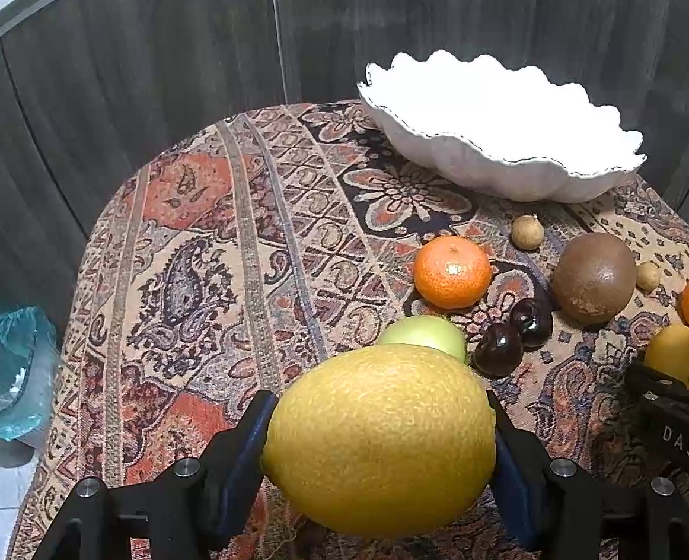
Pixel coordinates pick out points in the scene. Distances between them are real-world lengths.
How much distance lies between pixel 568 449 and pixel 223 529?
0.172 meters

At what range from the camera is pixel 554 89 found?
351 millimetres

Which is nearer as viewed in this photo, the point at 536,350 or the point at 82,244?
the point at 536,350

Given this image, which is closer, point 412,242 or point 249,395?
point 249,395

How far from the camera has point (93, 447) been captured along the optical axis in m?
0.160

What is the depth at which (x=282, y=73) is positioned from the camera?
0.467 meters

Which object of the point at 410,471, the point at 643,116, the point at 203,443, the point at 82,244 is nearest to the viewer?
the point at 410,471

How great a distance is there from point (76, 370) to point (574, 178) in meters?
0.372

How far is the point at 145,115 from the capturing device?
0.437 meters

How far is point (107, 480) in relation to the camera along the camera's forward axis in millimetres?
148

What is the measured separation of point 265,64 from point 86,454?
1.642 ft

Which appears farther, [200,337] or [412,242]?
[412,242]

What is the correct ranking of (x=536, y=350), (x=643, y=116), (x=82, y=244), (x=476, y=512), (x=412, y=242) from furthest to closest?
(x=82, y=244)
(x=643, y=116)
(x=412, y=242)
(x=536, y=350)
(x=476, y=512)

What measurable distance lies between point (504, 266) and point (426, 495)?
0.659ft

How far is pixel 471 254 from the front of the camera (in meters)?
0.200

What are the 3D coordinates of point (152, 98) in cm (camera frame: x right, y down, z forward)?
(-27.7, -26.1, 42.3)

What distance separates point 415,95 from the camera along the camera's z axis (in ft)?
1.203

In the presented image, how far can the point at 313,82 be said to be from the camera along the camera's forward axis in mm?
492

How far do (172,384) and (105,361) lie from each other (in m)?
0.060

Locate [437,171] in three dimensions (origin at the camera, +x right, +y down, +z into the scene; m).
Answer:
(0.072, -0.087, 0.275)

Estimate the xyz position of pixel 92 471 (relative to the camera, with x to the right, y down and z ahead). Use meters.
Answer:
(-0.148, 0.105, 0.151)

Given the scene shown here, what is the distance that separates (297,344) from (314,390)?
4.71 inches

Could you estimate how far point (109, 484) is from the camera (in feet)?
0.480
